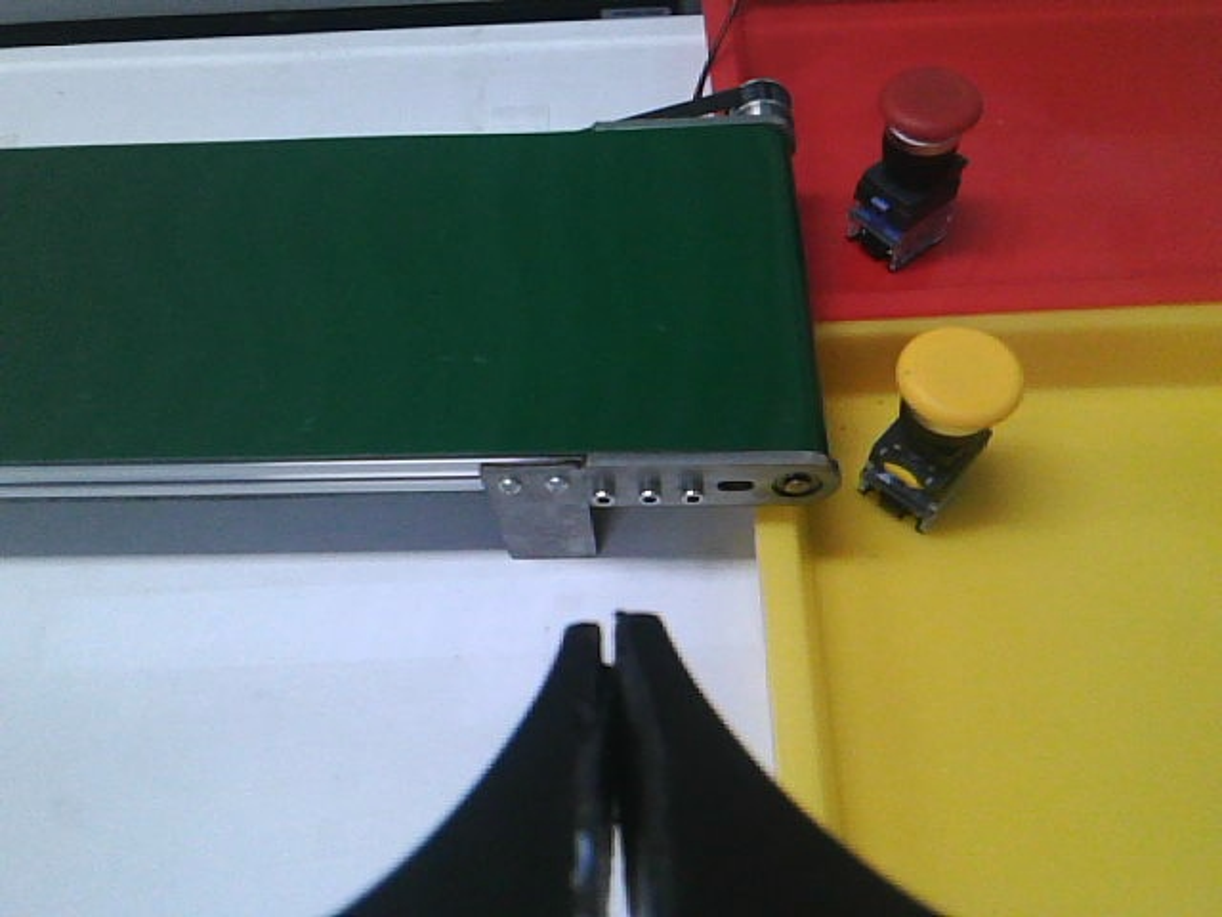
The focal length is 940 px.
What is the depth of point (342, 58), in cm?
51.9
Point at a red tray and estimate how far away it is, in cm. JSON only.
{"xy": [1093, 180], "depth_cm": 44.1}
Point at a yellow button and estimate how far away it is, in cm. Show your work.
Pixel: (957, 373)
Edges: (903, 398), (1017, 360)
Size in the image = sqrt((1017 - 903)^2 + (398 - 360)^2) = 120 px
Real size: about 3.8 cm
Depth = focal length * real size / size in the image = 940 * 3.8 / 120 = 29.8 cm
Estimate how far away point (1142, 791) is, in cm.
29.9
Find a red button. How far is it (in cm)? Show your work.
Pixel: (930, 104)
Edges: (881, 105), (982, 105)
Size in the image = 982 - 881 = 101 px
Real size: about 3.7 cm
Depth = focal length * real size / size in the image = 940 * 3.7 / 101 = 34.4 cm
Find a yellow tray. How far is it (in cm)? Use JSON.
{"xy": [999, 679], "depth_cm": 32.1}
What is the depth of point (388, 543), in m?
0.363
